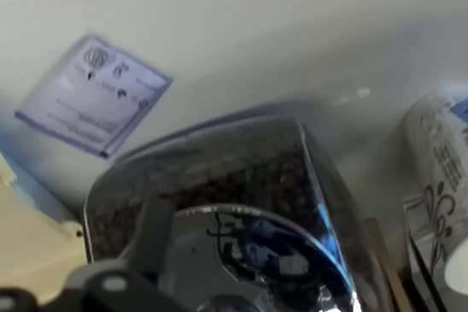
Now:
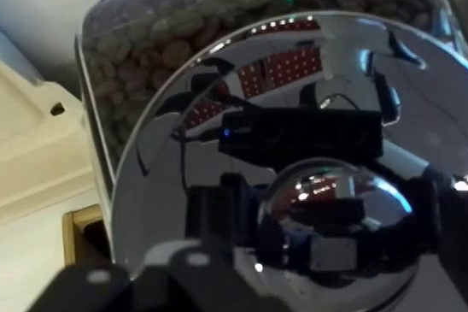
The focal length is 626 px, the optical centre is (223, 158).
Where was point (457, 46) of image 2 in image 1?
[320, 222]
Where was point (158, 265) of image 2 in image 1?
on the gripper
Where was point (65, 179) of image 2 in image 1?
hidden
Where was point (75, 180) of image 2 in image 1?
hidden
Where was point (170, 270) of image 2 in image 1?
on the gripper
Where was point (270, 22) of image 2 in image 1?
[191, 211]
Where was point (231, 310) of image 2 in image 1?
on the gripper
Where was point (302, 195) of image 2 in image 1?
out of view
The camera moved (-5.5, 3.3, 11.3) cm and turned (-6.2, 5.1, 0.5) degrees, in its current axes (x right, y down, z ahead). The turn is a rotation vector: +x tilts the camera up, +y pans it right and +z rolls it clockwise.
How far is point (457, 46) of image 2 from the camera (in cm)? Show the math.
Same point in image 1: (320, 222)
Lens distortion: small
Without the rotation = (320, 222) rotated by (6.2, -5.1, -0.5) degrees = (263, 153)
Parallax in x = 263 - 457 = -194 px
Pixels from centre = 263 - 223 = 40 px
Depth = (focal length × move right - pixels from centre × move ahead) / parallax = (626 × (-5.5) - 40 × 11.3) / (-194) = (-3443 - 452) / (-194) = -3895 / (-194) = 20.1 cm
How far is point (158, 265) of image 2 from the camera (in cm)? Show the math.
Same point in image 1: it moves with the camera, so can't triangulate
Estimated depth ≈ 12.8 cm
